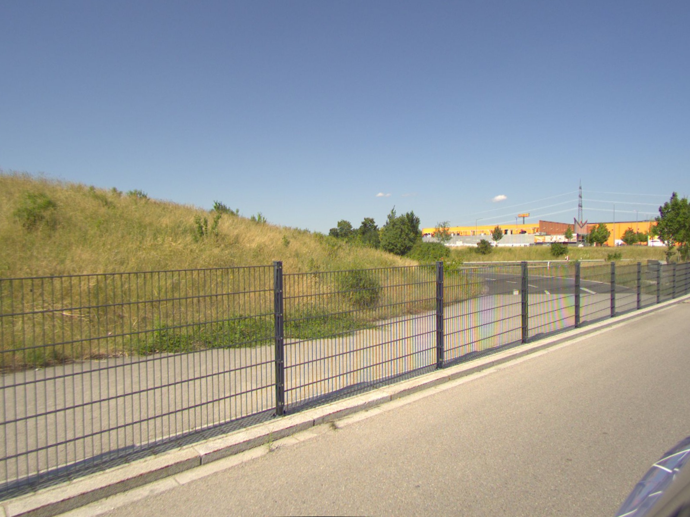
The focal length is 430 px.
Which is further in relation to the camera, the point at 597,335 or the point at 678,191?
the point at 678,191

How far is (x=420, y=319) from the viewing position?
1226cm

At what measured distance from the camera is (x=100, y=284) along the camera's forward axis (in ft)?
34.7

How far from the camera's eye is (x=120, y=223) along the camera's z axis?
16.0m

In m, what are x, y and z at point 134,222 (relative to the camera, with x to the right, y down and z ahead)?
(-8.87, -1.48, 17.57)

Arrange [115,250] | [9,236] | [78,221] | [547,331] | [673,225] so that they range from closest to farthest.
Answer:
1. [547,331]
2. [9,236]
3. [115,250]
4. [78,221]
5. [673,225]

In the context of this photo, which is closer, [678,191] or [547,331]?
[547,331]

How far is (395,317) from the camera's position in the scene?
1299 cm

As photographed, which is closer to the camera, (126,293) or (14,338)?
(14,338)

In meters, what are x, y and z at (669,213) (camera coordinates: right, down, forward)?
(23.60, -3.18, 32.45)

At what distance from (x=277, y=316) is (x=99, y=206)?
11352 mm

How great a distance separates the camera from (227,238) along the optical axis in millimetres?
18192

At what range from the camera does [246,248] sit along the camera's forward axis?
1830 centimetres

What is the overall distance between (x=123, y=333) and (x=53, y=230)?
27.1ft

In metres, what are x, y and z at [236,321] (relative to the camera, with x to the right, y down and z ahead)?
(-2.24, 1.26, 8.76)

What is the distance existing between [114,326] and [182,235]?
8.28 metres

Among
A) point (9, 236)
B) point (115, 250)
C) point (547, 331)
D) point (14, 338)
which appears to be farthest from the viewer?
point (115, 250)

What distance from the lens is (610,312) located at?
11421 mm

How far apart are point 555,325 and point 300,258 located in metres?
11.6

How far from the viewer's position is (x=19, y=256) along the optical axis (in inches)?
431

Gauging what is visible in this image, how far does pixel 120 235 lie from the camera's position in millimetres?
15622

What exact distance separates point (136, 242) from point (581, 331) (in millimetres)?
13114

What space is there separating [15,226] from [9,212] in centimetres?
78
